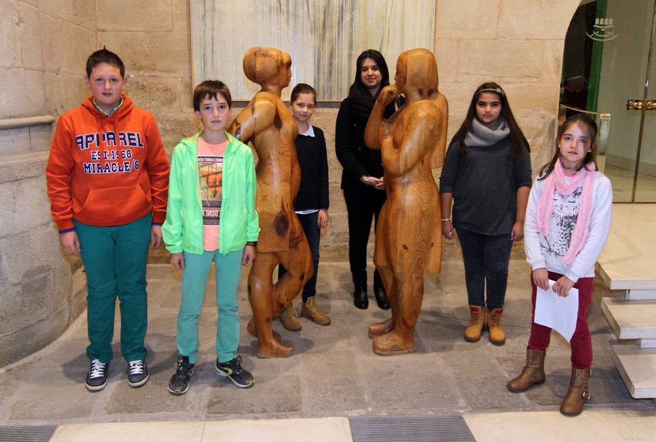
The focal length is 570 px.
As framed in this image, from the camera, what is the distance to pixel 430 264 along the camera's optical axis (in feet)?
10.7

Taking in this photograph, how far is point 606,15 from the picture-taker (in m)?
5.90

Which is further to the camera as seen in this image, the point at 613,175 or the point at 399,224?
the point at 613,175

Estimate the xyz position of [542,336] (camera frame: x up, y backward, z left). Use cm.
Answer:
(-60, -296, -111)

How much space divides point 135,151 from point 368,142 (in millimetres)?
1313

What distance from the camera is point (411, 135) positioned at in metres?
3.01

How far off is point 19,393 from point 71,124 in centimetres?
139

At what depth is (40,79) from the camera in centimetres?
345

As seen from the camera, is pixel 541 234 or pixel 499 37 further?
pixel 499 37

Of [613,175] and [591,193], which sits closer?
[591,193]

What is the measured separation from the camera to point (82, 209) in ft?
9.14

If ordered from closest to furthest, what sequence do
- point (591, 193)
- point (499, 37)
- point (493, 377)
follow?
point (591, 193) < point (493, 377) < point (499, 37)

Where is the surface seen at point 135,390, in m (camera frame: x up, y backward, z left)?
(-0.87, -2.93, 0.98)

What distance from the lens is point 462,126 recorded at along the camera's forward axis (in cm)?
342

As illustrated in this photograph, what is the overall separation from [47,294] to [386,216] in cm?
209

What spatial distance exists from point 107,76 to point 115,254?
2.92 ft

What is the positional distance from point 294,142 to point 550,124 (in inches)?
119

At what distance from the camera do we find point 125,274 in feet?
9.78

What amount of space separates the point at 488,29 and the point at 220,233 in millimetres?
3408

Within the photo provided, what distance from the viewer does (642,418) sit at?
2766 millimetres

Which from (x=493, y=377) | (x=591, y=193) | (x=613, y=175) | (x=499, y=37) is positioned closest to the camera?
(x=591, y=193)

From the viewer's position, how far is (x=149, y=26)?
4.79 meters

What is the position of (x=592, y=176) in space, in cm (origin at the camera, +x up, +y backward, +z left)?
(21, -267, -123)
